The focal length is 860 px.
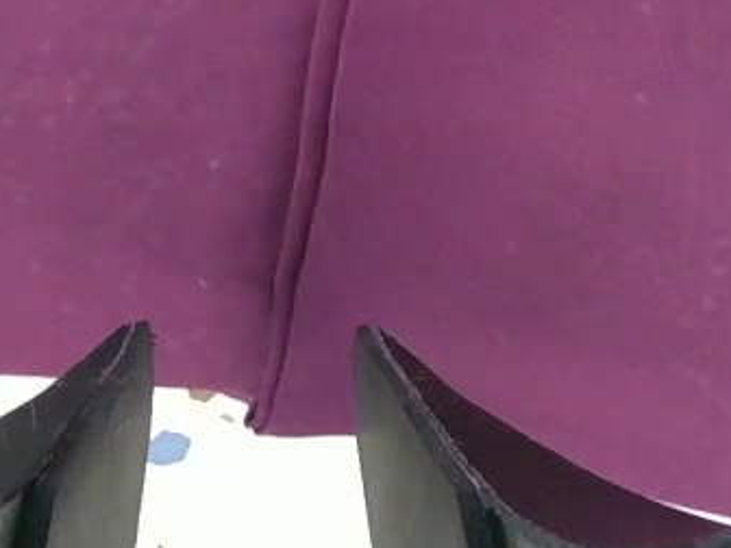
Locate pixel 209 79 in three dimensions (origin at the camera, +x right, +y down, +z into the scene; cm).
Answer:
(-3.0, -3.8, 16.2)

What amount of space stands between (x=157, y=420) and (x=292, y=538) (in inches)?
2.17

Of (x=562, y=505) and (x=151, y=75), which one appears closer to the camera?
(x=562, y=505)

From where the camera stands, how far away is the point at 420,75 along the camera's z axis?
0.538 ft

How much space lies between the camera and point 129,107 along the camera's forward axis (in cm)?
16.6

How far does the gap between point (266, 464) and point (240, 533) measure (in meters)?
0.03

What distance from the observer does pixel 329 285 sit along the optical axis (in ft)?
0.62

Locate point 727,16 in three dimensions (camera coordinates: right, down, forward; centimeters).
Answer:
(6.6, -4.7, 16.2)

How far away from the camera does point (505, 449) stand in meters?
0.09

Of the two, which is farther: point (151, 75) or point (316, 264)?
point (316, 264)

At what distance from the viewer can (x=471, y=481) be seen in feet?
0.27

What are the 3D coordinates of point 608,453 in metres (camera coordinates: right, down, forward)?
(0.057, 0.043, 0.214)

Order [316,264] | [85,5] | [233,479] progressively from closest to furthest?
[85,5]
[316,264]
[233,479]

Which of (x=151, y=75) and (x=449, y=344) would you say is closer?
(x=151, y=75)

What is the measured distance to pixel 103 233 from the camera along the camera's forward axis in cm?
18.1

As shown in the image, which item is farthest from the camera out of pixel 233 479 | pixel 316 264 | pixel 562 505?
pixel 233 479

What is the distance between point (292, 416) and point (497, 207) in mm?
72

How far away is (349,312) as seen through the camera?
193 mm

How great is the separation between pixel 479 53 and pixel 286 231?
5.3cm

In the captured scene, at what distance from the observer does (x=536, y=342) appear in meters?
0.20

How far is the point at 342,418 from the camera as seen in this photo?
0.21 metres

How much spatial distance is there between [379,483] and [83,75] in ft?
0.33
